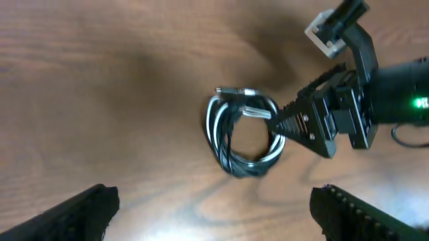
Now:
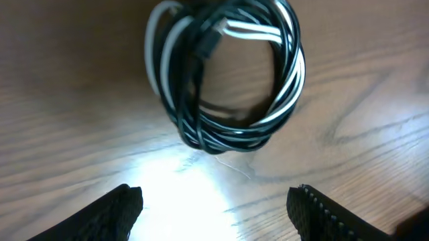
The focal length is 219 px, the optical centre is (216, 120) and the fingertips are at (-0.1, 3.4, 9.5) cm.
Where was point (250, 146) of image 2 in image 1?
[257, 175]
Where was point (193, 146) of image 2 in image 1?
[225, 171]
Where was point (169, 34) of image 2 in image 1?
[218, 111]
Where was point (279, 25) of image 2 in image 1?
[269, 110]
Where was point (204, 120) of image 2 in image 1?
[233, 156]
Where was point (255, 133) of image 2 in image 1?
[259, 167]
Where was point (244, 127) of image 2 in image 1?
[253, 163]
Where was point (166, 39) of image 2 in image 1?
[216, 114]
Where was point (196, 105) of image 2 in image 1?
[229, 149]
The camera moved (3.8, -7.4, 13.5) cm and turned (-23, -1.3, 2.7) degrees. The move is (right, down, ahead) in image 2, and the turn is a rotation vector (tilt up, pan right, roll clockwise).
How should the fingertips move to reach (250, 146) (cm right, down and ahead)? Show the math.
In image 1: (257, 175)
Lens distortion: small
Without the rotation = (257, 175) rotated by (23, 1.3, -2.7) degrees = (262, 84)
Shift in y = 84 − 146 = -62 px
Pixels from centre = 84 − 120 = -36 px
Depth = (focal length × move down − pixels from centre × move ahead) / shift = (219 × (-7.4) − (-36) × 13.5) / (-62) = (-1620.6 − (-486)) / (-62) = -1134.6 / (-62) = 18.3 cm
Right of the camera = (x − centre x) × depth / focal length = (250 − 216) × 18.3 / 219 = 2.8 cm
Down from the camera = (y − centre y) × depth / focal length = (146 − 120) × 18.3 / 219 = 2.2 cm
From the fingertips = (right, down, depth) − fingertips = (2.8, 2.2, 18.3) − (-0.1, 3.4, 9.5) = (2.9, -1.2, 8.8) cm
Between the fingers? no
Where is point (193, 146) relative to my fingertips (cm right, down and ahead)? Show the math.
In image 1: (225, 171)
Lens distortion: small
Without the rotation = (225, 171) rotated by (23, 1.3, -2.7) degrees = (230, 81)
Shift in y = 81 − 146 = -65 px
Pixels from centre = 81 − 120 = -39 px
Depth = (focal length × move down − pixels from centre × move ahead) / shift = (219 × (-7.4) − (-39) × 13.5) / (-65) = (-1620.6 − (-526.5)) / (-65) = -1094.1 / (-65) = 16.8 cm
Right of the camera = (x − centre x) × depth / focal length = (193 − 216) × 16.8 / 219 = -1.8 cm
Down from the camera = (y − centre y) × depth / focal length = (146 − 120) × 16.8 / 219 = 2.0 cm
From the fingertips = (right, down, depth) − fingertips = (-1.8, 2.0, 16.8) − (-0.1, 3.4, 9.5) = (-1.7, -1.4, 7.3) cm
Between the fingers? no
